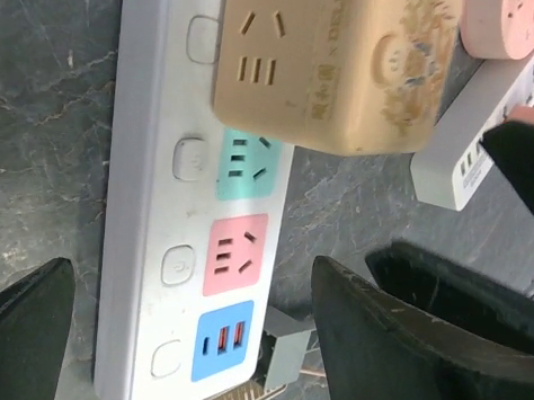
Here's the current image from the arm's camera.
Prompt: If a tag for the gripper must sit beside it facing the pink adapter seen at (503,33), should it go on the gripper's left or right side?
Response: right

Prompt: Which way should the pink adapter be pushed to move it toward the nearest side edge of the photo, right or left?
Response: right

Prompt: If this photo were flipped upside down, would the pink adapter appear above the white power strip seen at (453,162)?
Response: no

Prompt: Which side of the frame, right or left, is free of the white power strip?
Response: left

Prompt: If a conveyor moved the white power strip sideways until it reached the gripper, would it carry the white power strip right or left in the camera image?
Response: left

